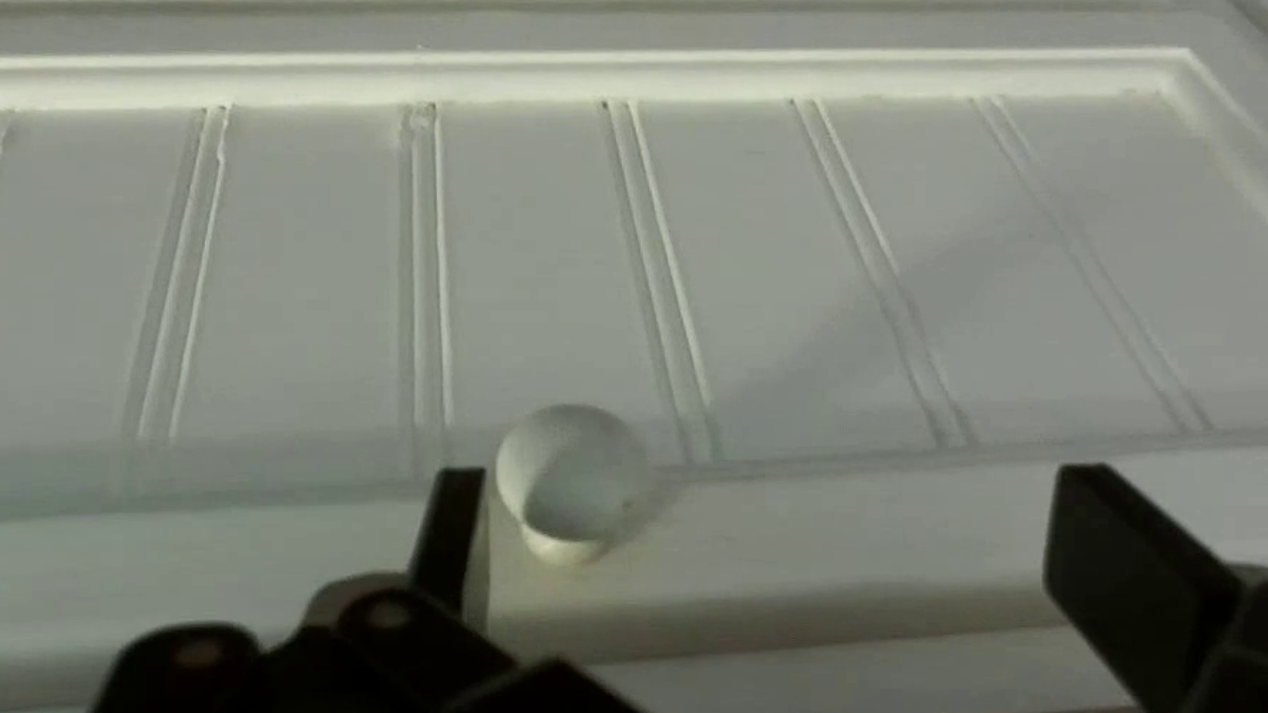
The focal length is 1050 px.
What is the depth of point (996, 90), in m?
0.32
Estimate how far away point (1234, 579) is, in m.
0.12
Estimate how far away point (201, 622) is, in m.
0.10
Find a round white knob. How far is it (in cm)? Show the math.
Pixel: (572, 467)
Opposite edges: (513, 515), (640, 440)
Apparent size = sqrt((640 - 513)^2 + (515 - 440)^2) = 147 px
Actual size: about 2.5 cm
Distance = focal length * actual size / apparent size = 1050 * 2.5 / 147 = 17.9 cm
